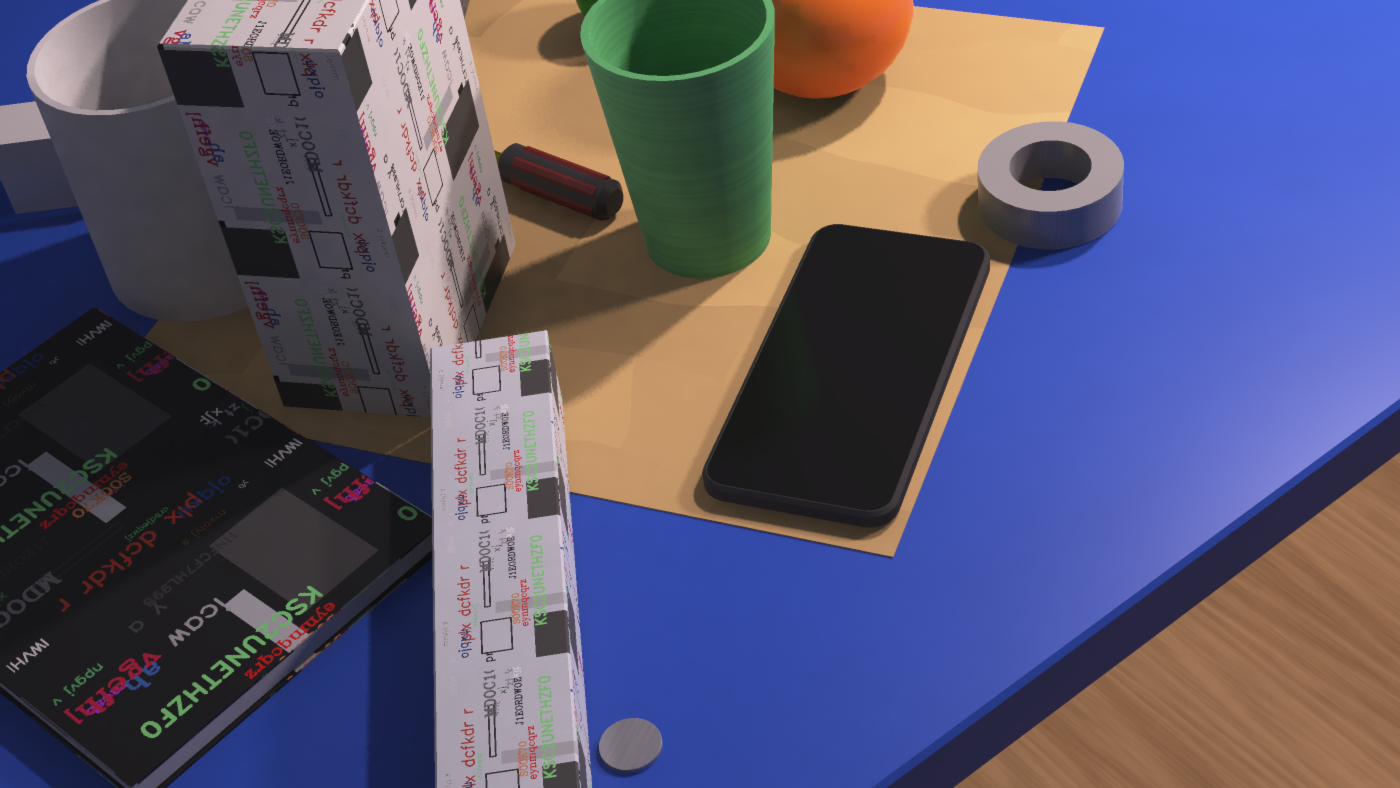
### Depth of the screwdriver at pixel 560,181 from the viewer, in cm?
86.1 centimeters

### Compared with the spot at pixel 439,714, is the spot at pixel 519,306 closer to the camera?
no

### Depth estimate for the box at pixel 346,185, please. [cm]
71.7 centimeters

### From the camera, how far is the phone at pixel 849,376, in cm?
77.2 centimeters

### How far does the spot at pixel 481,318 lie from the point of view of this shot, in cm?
82.6 centimeters

